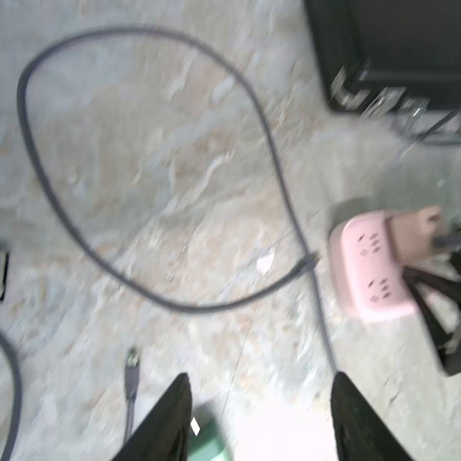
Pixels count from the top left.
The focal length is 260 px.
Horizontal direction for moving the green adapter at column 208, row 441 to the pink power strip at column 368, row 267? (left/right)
right

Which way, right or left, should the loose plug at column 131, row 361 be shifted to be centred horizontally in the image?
right

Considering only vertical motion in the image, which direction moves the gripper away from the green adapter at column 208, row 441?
up

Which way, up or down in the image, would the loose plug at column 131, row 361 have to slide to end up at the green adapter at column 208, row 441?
down

